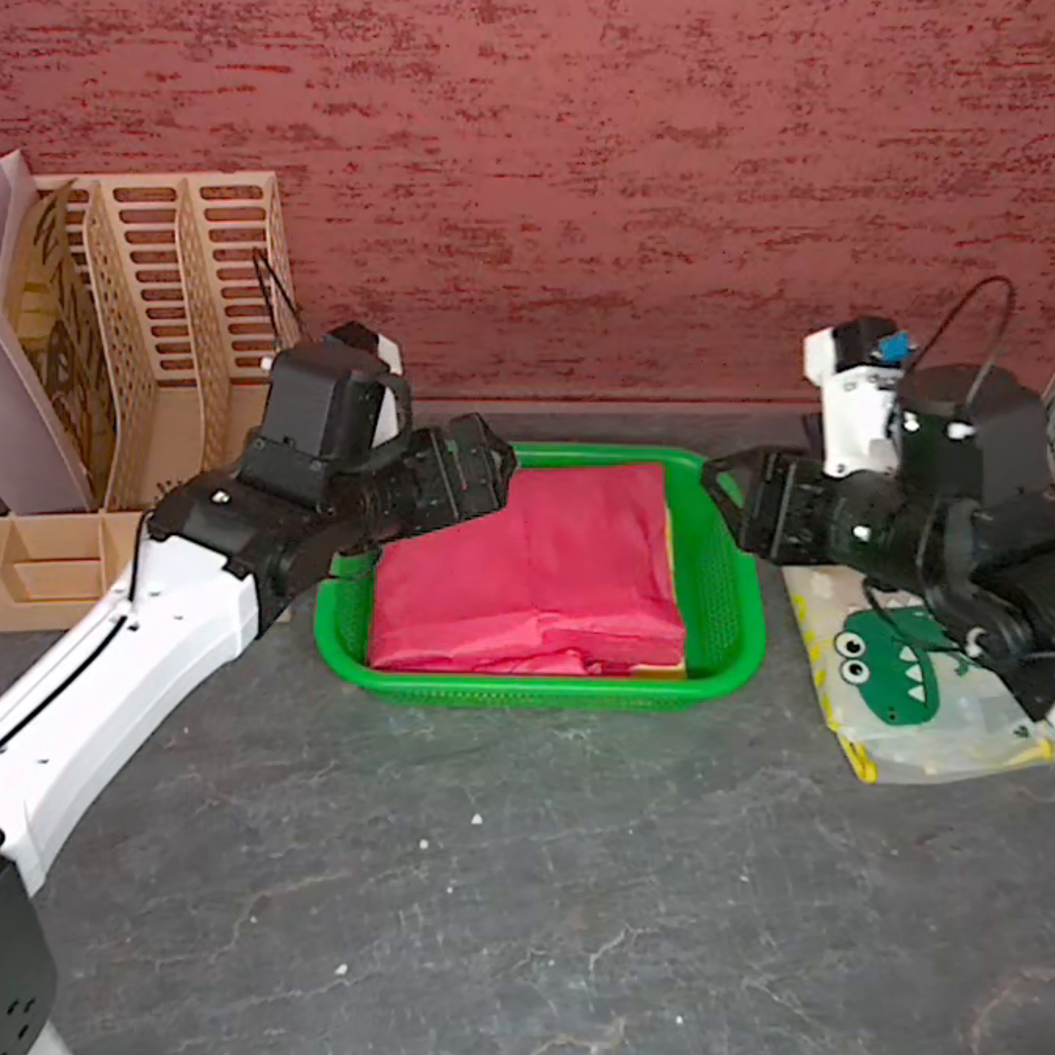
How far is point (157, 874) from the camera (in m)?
0.903
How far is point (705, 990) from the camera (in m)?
0.854
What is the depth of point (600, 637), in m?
0.955
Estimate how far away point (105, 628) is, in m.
0.526
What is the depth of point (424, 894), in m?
0.893
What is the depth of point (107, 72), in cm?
96.8
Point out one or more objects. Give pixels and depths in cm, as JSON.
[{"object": "brown patterned book", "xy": [58, 321], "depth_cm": 103.2}, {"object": "lilac folder", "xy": [10, 454], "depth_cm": 97.6}]
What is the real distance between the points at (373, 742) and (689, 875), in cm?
28.4
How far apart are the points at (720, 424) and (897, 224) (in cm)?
26.6
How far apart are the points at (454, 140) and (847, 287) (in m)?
0.431
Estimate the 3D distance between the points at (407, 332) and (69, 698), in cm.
75.2
